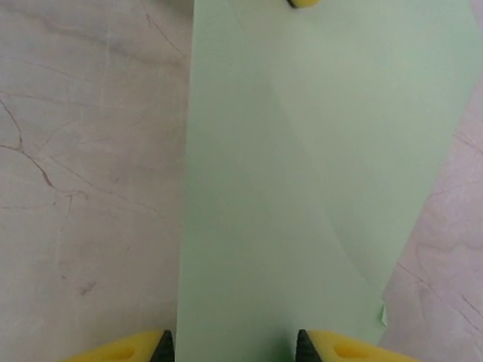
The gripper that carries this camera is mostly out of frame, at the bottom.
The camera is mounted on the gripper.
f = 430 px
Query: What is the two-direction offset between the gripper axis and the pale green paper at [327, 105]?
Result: Right: 2.7 cm, up: 3.9 cm.
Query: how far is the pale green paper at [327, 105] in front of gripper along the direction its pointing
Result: 5.7 cm.
